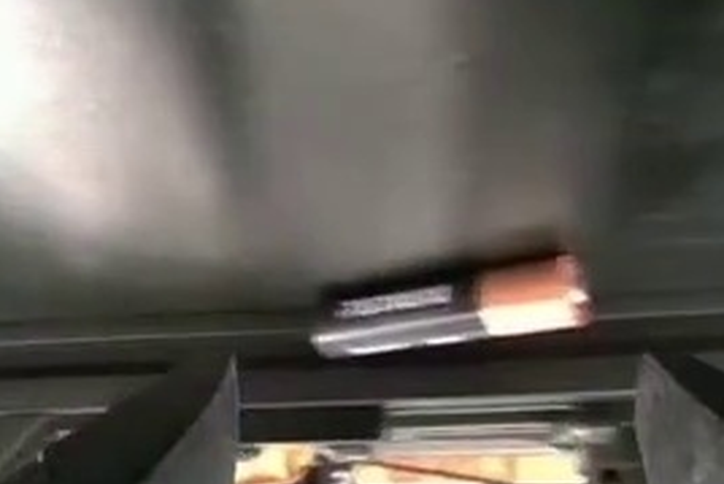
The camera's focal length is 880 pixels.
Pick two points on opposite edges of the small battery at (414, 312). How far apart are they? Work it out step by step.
Physical size ≈ 4.4 cm
Edges: (318, 327), (585, 288)
Size in the image = sqrt((585 - 318)^2 + (327 - 288)^2) = 270 px
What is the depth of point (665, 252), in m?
0.13
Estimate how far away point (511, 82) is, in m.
0.08
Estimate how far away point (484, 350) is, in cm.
15.3
